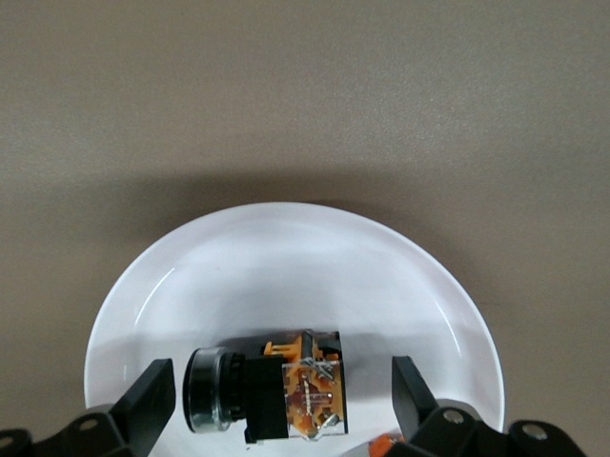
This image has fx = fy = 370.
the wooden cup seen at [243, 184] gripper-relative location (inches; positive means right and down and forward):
Not found.
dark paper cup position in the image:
Can't see any dark paper cup.
